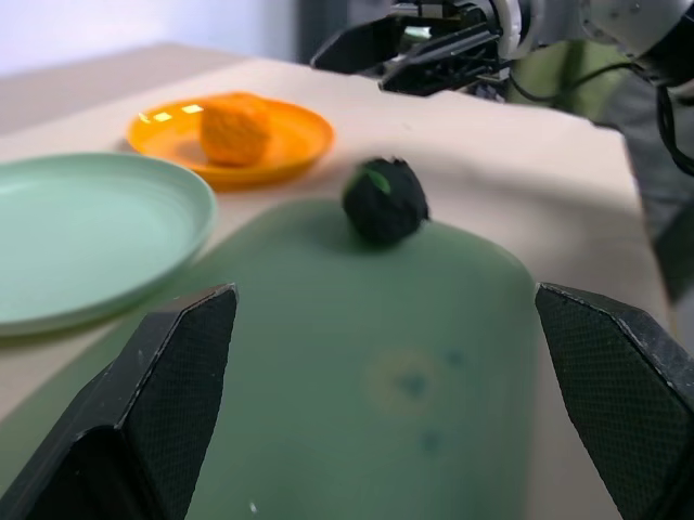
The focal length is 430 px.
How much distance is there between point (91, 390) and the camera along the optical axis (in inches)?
2.40

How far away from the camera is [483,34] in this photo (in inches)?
10.76

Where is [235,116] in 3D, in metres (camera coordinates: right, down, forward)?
(-0.094, -0.122, 0.361)

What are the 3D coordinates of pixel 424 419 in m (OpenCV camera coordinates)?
(0.035, 0.071, 0.192)

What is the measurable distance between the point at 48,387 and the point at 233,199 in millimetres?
193

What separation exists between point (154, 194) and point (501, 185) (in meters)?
0.304

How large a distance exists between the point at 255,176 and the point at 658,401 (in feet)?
1.083

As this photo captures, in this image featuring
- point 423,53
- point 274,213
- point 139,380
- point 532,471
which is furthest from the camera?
point 274,213

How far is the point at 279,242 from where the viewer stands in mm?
299

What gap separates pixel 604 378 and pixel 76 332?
9.25 inches

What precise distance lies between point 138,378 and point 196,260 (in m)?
0.224

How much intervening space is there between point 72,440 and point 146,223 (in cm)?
27.4

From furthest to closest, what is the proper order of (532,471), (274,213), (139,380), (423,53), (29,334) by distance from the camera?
(274,213) > (423,53) > (29,334) > (532,471) > (139,380)

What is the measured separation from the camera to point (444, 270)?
28.3 centimetres

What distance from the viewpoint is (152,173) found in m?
0.338

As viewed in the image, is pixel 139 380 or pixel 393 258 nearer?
pixel 139 380

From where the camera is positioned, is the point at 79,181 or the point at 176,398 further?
the point at 79,181

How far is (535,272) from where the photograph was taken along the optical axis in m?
0.294

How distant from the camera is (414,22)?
1.004 ft

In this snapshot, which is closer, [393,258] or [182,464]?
[182,464]

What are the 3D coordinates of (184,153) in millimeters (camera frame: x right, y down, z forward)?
(-151, -101, 399)

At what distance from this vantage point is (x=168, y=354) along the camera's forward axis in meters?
0.067

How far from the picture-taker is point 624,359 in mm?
70
